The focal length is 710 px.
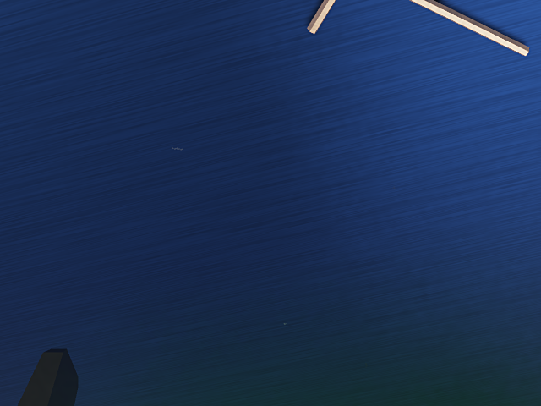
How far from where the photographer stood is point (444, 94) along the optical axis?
23.5cm

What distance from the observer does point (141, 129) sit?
0.239m

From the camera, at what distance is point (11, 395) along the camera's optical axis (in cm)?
34.9

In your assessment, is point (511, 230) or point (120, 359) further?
point (120, 359)

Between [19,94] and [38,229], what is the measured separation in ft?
0.205

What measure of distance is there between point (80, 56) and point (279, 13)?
6.2 centimetres

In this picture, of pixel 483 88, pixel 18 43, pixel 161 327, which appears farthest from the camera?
pixel 161 327

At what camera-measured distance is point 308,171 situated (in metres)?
0.256

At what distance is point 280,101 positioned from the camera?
0.233 m

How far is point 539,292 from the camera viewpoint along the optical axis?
31.4 centimetres

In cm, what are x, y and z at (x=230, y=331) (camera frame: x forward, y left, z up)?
(32.2, 1.8, -5.8)

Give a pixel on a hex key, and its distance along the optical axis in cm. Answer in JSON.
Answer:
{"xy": [443, 13], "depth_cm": 21.0}

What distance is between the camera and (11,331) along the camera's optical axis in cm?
31.3

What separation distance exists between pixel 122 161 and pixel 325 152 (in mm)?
71

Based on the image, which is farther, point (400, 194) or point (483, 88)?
point (400, 194)

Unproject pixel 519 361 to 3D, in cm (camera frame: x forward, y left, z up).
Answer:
(35.3, -12.4, -7.9)

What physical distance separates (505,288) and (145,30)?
0.192m

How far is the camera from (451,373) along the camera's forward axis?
0.358 meters
